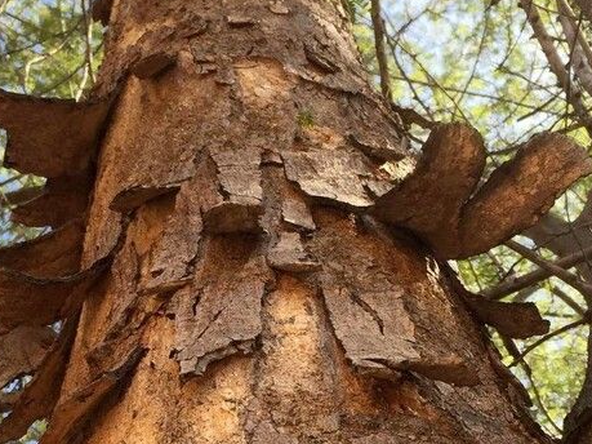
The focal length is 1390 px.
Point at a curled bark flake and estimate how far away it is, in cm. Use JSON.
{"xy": [492, 203], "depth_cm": 141.0}
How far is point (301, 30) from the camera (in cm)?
175.8
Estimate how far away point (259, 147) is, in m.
1.49
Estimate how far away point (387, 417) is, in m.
1.20
